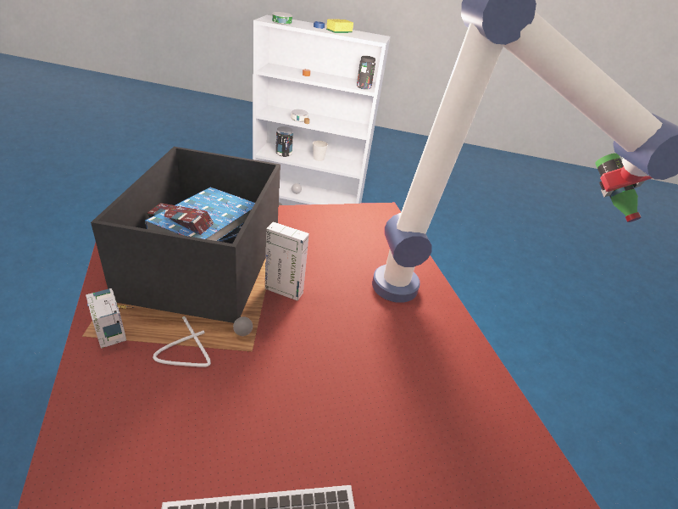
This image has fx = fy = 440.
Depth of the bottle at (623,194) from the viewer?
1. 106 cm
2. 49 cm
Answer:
1
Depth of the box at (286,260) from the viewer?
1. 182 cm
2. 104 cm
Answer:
2
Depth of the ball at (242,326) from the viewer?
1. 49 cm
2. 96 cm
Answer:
2
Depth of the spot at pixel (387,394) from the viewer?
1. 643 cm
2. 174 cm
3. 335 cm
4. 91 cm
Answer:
4
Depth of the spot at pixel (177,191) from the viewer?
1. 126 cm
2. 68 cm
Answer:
1
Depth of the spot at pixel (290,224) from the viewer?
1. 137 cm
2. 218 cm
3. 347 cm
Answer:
1
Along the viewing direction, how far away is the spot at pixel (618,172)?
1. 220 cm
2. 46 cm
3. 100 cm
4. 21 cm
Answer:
3
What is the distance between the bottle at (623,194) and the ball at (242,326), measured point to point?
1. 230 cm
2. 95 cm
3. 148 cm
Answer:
2
